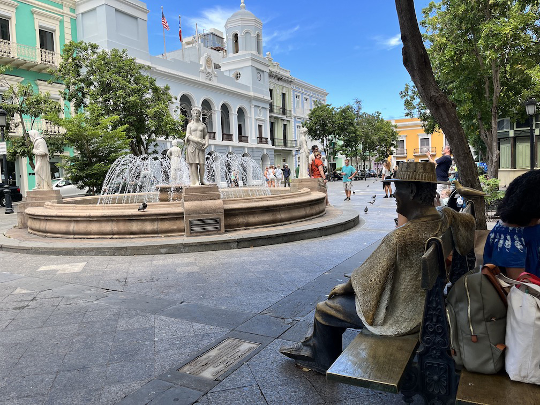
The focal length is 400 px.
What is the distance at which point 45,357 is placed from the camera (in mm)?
3229

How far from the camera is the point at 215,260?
657 centimetres

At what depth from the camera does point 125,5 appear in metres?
26.3

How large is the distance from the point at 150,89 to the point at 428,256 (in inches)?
812

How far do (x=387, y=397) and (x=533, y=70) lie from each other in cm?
1488

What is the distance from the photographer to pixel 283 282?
520cm

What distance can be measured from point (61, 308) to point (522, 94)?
1833 centimetres

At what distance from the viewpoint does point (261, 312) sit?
4.12m

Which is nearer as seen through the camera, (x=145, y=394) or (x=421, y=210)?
(x=421, y=210)

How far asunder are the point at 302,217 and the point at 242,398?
7.33 m

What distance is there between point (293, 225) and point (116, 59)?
14.4 m

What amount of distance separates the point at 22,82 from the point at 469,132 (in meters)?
25.0

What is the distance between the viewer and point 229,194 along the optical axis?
1373cm

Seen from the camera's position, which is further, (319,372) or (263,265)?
(263,265)

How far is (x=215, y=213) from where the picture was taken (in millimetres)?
8047

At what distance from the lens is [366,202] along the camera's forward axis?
16031 mm

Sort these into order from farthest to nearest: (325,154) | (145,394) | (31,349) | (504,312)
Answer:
(325,154) > (31,349) > (145,394) > (504,312)

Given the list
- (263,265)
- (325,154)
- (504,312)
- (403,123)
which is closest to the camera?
(504,312)

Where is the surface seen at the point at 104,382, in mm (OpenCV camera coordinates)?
(-1173, 1275, 2816)

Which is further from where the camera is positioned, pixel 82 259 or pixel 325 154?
pixel 325 154

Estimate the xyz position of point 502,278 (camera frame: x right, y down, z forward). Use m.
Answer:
(1.14, 0.37, 1.95)

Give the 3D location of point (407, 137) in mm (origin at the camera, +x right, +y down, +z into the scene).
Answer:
(21296, -10048, 61281)

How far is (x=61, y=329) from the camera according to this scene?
381 centimetres
